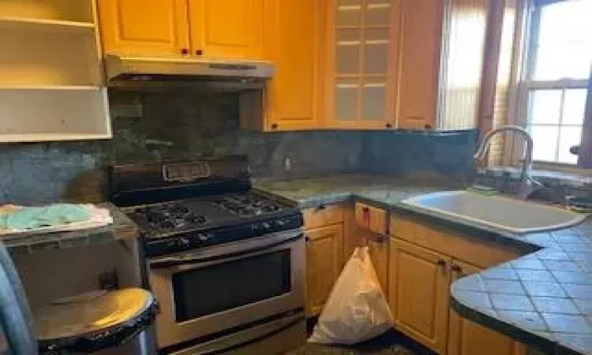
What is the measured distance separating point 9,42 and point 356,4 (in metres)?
1.82

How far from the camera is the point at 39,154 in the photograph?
2094 mm

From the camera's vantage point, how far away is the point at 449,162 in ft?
8.83

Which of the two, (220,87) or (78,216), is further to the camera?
(220,87)

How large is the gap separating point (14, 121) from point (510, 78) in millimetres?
2659

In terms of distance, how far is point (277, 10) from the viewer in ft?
7.80

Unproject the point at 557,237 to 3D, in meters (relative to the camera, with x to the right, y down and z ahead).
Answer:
(1.01, 0.23, 1.63)

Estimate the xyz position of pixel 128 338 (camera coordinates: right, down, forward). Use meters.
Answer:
(-0.60, 0.58, 1.52)

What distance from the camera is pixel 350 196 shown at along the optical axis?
96.4 inches

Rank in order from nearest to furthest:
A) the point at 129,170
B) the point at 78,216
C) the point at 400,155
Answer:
the point at 78,216, the point at 129,170, the point at 400,155

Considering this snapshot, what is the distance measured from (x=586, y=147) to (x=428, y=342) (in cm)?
127

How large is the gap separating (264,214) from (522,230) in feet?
3.77

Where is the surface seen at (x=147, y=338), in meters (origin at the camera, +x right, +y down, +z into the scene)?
(-0.67, 0.72, 1.89)

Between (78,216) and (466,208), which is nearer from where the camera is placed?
(78,216)

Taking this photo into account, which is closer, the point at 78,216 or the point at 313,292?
the point at 78,216

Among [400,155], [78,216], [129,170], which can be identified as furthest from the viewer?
[400,155]

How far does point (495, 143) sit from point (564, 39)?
652 mm

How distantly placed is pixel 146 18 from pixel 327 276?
1.68 metres

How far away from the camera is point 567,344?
0.87m

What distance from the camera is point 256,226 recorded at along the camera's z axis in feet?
6.79

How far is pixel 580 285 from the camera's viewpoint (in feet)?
3.88

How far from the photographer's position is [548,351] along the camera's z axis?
35.1 inches

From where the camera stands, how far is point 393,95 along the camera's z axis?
8.18ft
